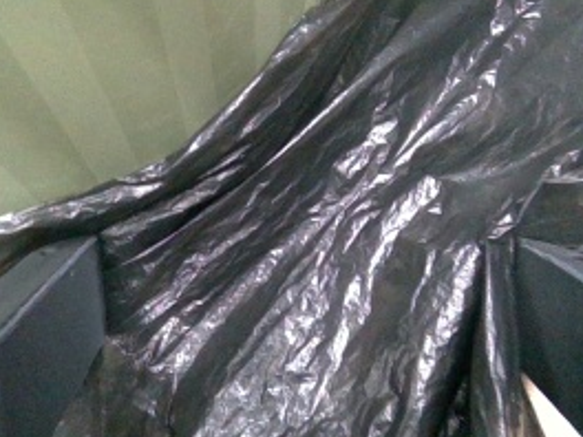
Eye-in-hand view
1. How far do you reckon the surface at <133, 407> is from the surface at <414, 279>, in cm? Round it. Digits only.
6
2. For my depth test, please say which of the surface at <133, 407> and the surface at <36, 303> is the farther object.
surface at <133, 407>
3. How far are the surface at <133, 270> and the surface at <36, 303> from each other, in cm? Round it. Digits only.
3
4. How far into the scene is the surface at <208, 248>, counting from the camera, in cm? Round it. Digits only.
10
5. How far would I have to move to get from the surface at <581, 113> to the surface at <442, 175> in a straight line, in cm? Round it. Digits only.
4
